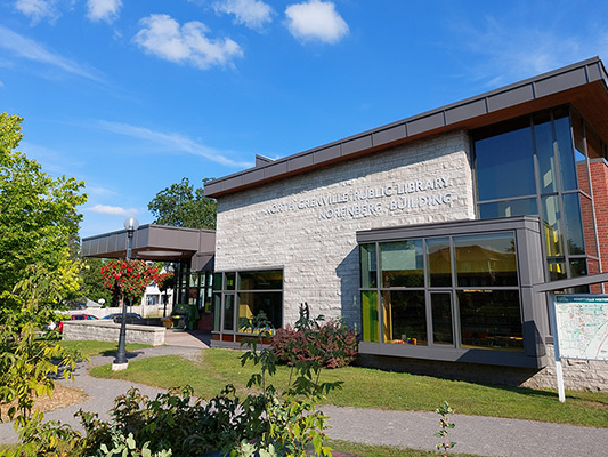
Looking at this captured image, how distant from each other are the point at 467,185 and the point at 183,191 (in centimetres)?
5817

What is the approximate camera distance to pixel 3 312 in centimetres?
870

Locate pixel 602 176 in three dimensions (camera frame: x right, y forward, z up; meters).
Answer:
(7.80, 10.51, 1.35)

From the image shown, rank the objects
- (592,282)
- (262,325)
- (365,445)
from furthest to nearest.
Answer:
(592,282)
(365,445)
(262,325)

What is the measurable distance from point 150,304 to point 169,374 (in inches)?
2357

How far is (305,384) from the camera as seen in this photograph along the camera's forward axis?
10.3 feet

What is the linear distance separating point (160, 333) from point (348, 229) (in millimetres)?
9388

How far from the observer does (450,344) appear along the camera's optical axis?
32.2 ft

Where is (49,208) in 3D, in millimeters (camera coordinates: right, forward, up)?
(-6021, 9777, 472)

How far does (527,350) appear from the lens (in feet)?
28.8

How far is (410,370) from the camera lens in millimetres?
10793

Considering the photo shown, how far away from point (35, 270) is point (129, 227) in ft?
32.8

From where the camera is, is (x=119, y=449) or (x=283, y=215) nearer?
(x=119, y=449)

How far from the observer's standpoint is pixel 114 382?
33.8 feet

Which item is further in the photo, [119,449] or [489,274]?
[489,274]

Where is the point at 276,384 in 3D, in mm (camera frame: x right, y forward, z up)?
(-616, 9247, -3524)

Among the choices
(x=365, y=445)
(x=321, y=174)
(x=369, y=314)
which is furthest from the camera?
(x=321, y=174)

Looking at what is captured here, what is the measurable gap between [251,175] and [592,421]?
1280 centimetres

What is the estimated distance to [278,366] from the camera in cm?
1170

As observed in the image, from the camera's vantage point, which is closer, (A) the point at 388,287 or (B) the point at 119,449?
(B) the point at 119,449

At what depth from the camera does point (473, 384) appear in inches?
370

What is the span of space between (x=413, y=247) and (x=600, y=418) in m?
5.26

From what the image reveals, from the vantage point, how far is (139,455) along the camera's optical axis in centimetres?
289
